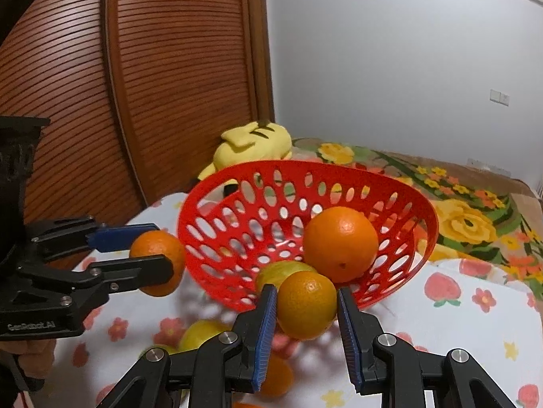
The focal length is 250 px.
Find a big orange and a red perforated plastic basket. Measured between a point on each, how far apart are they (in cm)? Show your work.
Big orange: at (340, 238), depth ≈ 23.1 cm
Red perforated plastic basket: at (229, 238), depth ≈ 27.4 cm
Difference across the image ≈ 12.1 cm
Depth difference = 27.4 − 23.1 = 4.3 cm
Straight-line distance = √(difference across the image² + depth difference²) = √(12.1² + 4.3²) = 12.8 cm
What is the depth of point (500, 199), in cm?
88.8
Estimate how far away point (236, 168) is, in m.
0.29
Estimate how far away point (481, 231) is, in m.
0.73
